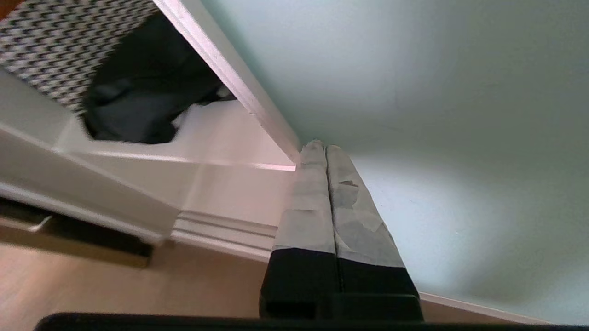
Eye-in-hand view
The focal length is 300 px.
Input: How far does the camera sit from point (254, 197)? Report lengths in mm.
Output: ~1008 mm
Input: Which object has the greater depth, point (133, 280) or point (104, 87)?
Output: Point (133, 280)
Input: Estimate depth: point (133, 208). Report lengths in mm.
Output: ~921 mm
